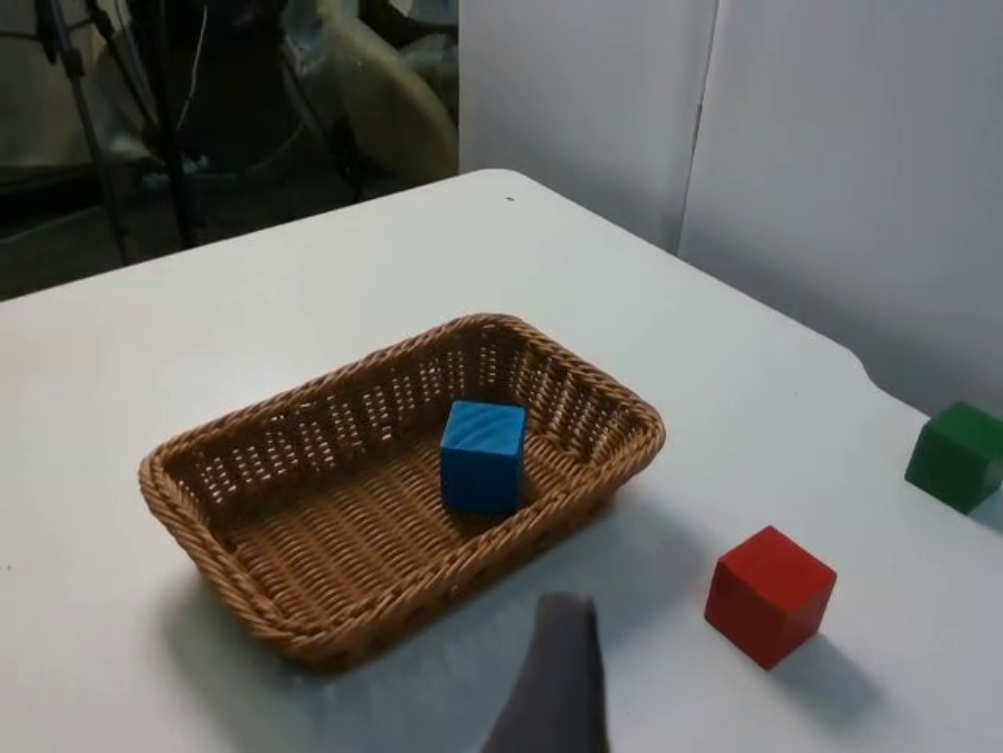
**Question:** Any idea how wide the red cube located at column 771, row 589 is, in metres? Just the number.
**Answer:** 0.074

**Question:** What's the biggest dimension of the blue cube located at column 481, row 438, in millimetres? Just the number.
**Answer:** 71

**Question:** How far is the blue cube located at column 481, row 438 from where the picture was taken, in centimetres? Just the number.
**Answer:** 60.9

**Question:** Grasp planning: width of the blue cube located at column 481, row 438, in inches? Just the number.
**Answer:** 2.0

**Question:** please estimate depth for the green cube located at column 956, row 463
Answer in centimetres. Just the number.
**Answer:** 66.1

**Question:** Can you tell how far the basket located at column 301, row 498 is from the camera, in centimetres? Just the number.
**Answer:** 64.2

